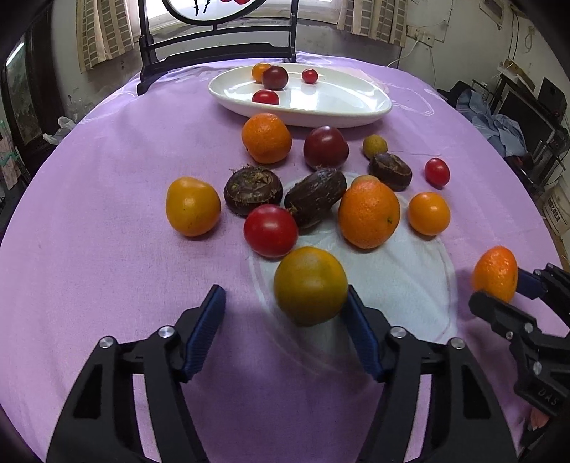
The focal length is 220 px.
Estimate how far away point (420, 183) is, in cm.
18.9
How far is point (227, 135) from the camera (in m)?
0.211
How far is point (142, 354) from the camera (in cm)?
6.2
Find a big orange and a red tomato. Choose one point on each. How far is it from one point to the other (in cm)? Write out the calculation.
Big orange: pixel (369, 209), depth ≈ 11.9 cm
Red tomato: pixel (270, 229), depth ≈ 12.2 cm
Gap in the image plane ≈ 5.8 cm
Depth gap = 12.2 - 11.9 = 0.3 cm
Distance = √(gap in the image plane² + depth gap²) = √(5.8² + 0.3²) = 5.8 cm
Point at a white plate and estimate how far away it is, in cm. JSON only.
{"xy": [341, 100], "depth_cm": 27.4}
